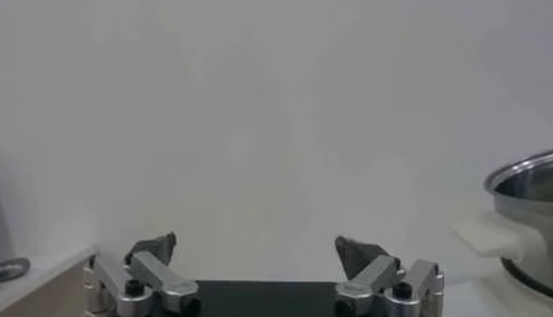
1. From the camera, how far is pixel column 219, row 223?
29.2 inches from the camera.
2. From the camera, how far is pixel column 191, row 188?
29.2 inches from the camera.
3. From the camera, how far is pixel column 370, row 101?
27.2 inches from the camera.
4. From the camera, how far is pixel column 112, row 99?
29.5 inches from the camera.
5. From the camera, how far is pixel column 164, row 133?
29.2 inches from the camera.
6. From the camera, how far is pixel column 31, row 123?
30.6 inches from the camera.
